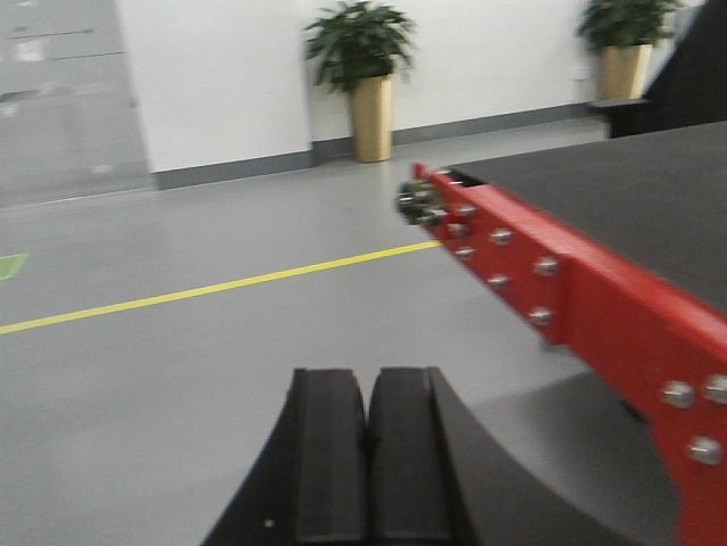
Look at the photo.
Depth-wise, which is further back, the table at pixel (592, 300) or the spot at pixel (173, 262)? the spot at pixel (173, 262)
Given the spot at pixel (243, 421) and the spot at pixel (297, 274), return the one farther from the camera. the spot at pixel (297, 274)
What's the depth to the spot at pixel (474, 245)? 0.7m
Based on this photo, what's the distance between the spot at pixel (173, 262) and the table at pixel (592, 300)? 2.2m
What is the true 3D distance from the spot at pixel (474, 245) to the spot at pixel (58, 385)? 1.5m
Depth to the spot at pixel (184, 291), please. 2.2m
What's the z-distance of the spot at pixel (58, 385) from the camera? 1.7m
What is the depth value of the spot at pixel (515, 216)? 0.6m
